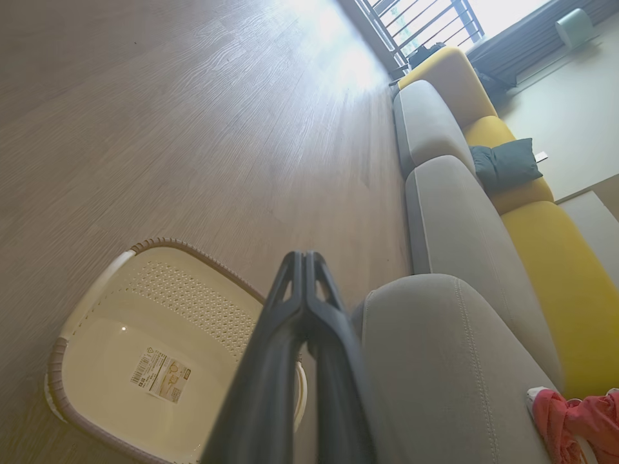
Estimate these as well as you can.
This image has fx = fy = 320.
What depth would a depth sensor at the camera report for point (608, 191) in centimetres? Format: JSON
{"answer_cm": 187}

What depth would a depth sensor at the camera report for point (579, 267) in centimetres? Format: JSON
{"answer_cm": 136}

What depth would a depth sensor at the camera report for point (589, 171) in centimetres? Format: JSON
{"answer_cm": 191}

What depth would a depth sensor at the camera report for point (322, 83) in centimetres? Format: JSON
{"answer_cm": 151}

What depth would a depth sensor at the camera report for point (600, 180) in centimetres? Format: JSON
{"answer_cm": 183}

